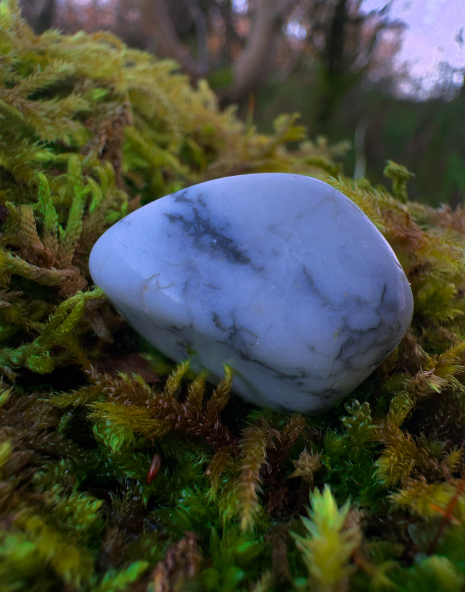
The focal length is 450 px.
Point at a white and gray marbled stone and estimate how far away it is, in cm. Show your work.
Pixel: (260, 286)
Endpoints: (96, 244), (406, 324)
Apparent span = √((406 − 96)² + (324 − 244)²) = 320 px
Physical span ≈ 3.0 cm
Depth = focal length × physical span / apparent span = 450 × 3.0 / 320 = 4.2 cm
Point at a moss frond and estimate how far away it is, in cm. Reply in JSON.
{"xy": [252, 469], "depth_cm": 3.6}
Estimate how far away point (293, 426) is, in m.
0.042
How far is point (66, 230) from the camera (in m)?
0.051
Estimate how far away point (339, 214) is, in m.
0.043
